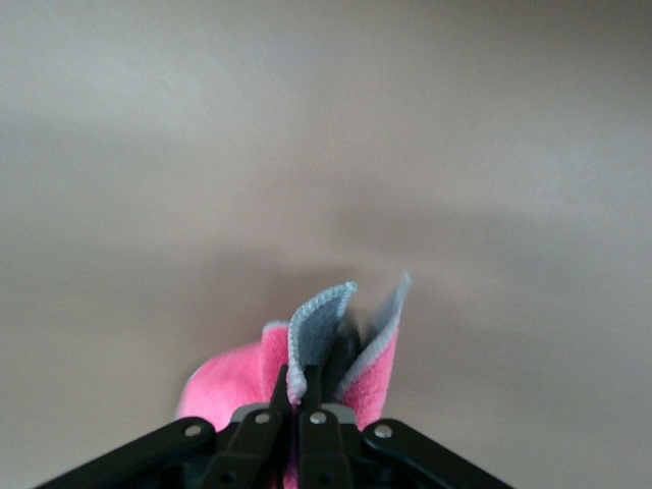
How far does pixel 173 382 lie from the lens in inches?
11.70

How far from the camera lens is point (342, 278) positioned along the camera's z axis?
0.910 feet

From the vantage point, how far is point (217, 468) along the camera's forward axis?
0.292 ft

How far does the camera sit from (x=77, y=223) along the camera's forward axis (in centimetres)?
27.0

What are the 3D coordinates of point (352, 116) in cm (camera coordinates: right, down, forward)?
(1.6, -8.3, 25.3)

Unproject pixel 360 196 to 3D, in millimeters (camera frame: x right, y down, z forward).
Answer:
(21, -33, 264)

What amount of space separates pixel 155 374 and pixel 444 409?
0.726 ft

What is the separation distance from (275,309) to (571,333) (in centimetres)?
21.6

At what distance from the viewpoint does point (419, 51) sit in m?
0.243

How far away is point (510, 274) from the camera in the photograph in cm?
27.6

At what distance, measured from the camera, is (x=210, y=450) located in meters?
0.108

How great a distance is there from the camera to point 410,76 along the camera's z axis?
0.247 m

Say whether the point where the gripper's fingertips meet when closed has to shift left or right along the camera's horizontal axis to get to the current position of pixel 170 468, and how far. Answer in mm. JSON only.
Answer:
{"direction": "left", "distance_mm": 29}

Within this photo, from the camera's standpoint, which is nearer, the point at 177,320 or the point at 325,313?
the point at 325,313

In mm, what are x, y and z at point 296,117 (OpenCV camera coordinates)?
(-20, -83, 253)

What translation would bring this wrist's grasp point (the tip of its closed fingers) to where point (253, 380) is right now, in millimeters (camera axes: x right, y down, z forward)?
(-42, 35, 112)

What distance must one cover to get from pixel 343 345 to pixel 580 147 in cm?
20.3

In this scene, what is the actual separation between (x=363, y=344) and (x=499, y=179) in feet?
0.483

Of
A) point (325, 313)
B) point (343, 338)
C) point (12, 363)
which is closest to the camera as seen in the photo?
point (325, 313)

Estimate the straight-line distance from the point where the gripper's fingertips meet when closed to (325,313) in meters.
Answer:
0.033

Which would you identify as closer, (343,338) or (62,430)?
(343,338)

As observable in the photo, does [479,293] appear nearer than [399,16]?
No

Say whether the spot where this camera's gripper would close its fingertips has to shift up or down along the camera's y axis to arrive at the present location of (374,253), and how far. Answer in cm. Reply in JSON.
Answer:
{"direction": "up", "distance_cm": 5.5}

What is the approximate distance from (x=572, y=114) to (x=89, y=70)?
1.015ft

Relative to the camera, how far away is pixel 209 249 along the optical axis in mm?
273

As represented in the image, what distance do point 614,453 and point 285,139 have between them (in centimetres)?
34.8

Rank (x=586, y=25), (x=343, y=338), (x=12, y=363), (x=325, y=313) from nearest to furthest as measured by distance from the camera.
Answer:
1. (x=325, y=313)
2. (x=343, y=338)
3. (x=586, y=25)
4. (x=12, y=363)
